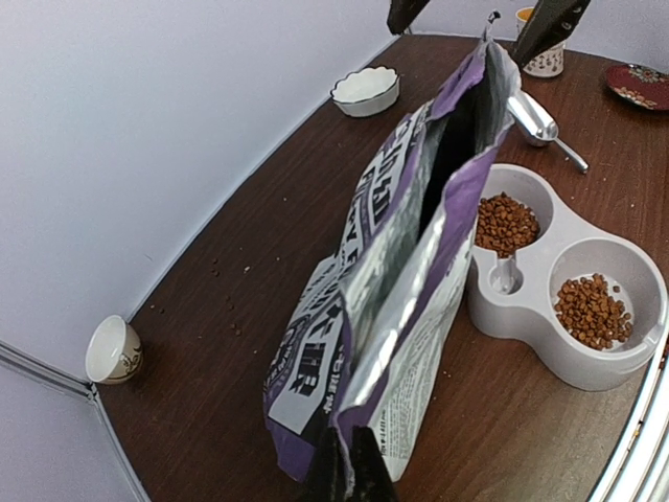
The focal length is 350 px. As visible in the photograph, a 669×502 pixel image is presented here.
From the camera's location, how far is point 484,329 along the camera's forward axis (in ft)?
1.124

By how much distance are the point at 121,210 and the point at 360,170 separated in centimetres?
42.0

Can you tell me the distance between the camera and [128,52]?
42.8 centimetres

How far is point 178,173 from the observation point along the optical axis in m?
0.584

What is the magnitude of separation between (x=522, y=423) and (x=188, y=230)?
2.074 ft

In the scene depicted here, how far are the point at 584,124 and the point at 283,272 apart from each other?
52.5 cm

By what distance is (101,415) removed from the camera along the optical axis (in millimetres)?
488

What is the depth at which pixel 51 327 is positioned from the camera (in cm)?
48.3

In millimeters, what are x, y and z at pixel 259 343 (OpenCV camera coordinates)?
(-111, 107, 445)

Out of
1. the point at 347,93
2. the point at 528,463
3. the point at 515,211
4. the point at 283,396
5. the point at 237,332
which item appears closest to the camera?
the point at 283,396

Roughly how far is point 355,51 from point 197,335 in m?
0.730

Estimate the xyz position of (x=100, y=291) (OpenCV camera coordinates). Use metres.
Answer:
(-0.449, 0.054, 0.543)

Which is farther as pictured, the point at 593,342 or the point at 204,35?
the point at 204,35

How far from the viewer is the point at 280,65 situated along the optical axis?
2.120 feet

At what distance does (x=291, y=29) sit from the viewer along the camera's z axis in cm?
62.4

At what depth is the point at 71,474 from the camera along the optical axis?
1.130ft

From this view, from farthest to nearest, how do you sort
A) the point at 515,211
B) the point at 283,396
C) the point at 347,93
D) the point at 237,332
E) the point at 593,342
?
1. the point at 347,93
2. the point at 237,332
3. the point at 515,211
4. the point at 593,342
5. the point at 283,396

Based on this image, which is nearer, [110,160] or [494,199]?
[494,199]

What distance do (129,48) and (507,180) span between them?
1.980ft

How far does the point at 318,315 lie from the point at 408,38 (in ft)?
2.893

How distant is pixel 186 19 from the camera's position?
0.470 meters

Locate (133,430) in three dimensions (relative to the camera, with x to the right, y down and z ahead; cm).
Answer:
(-32.9, 26.3, 43.9)

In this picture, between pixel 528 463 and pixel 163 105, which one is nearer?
pixel 528 463
